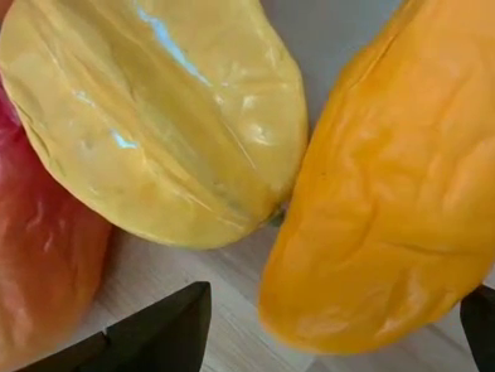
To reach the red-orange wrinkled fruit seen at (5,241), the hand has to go left.
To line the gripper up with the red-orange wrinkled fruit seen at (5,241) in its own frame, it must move 0.3 in up.
